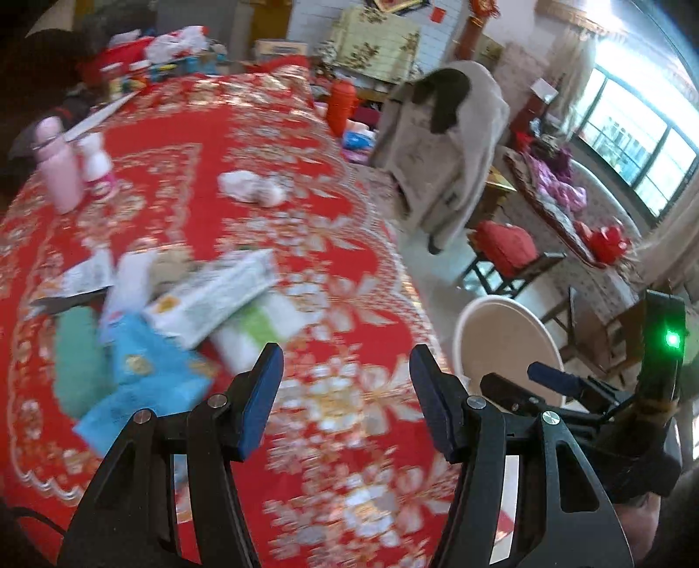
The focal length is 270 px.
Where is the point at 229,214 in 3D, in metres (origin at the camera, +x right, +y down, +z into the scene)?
(-0.148, -0.091, 0.313)

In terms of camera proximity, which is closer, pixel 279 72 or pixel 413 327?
pixel 413 327

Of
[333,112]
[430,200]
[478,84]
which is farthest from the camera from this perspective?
[333,112]

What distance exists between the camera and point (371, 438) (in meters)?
0.201

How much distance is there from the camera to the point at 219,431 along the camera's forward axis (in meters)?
0.064

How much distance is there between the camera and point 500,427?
6.2cm

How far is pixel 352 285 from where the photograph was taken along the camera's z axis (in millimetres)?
291

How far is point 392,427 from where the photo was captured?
211 millimetres

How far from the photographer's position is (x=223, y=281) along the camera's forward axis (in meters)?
0.198

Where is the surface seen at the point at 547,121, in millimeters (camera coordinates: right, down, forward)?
(2296, -1875, 1976)

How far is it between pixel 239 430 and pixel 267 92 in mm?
780

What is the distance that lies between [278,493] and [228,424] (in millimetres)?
149

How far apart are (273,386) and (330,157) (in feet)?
1.464

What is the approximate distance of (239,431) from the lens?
2.62 inches

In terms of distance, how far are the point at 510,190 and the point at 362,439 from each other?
1.921 m

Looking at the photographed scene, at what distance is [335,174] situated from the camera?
0.418 metres

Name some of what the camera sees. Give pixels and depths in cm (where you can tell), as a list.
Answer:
- pink bottle (59, 171)
- crumpled white tissue (251, 188): 31.8 cm
- small white bottle (96, 160)
- grey coat (446, 144): 64.6 cm
- blue wrapper (144, 380): 12.7 cm
- red tablecloth (262, 144): 43.6 cm

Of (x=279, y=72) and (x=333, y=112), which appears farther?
(x=333, y=112)
